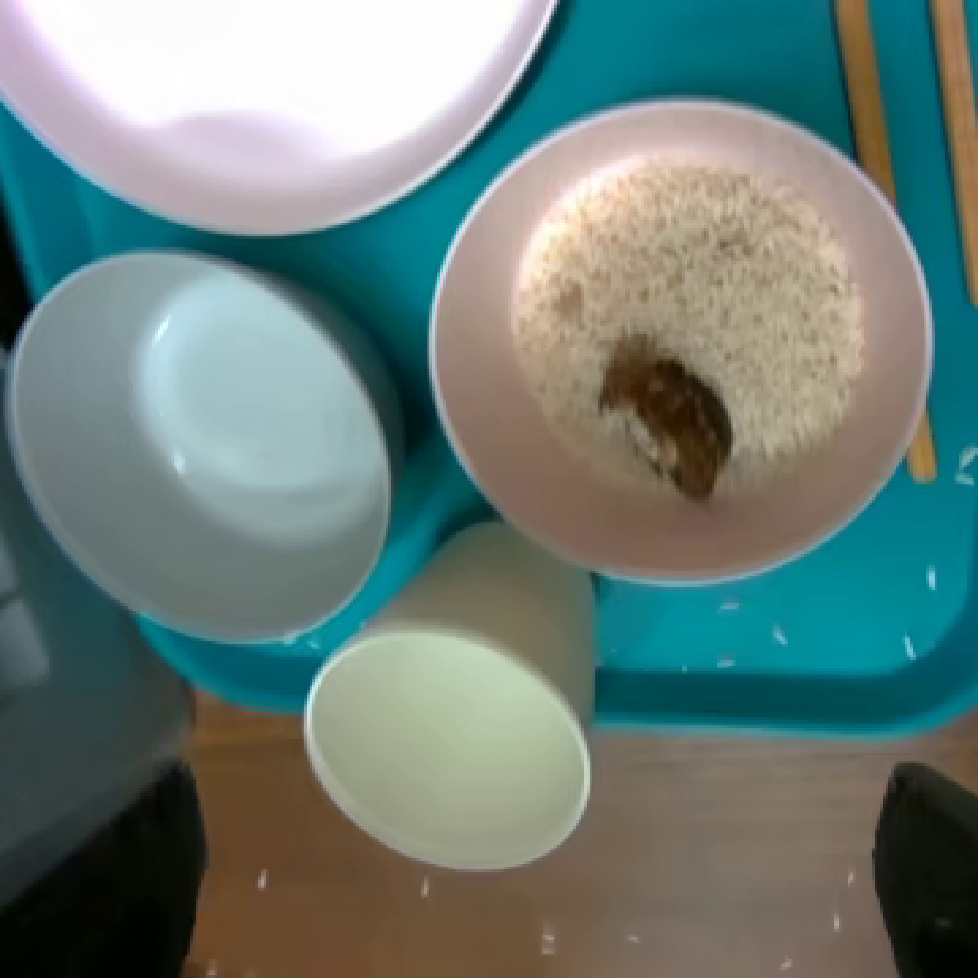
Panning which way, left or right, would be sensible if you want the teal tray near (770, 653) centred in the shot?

Right

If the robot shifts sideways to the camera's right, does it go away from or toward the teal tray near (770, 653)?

Toward

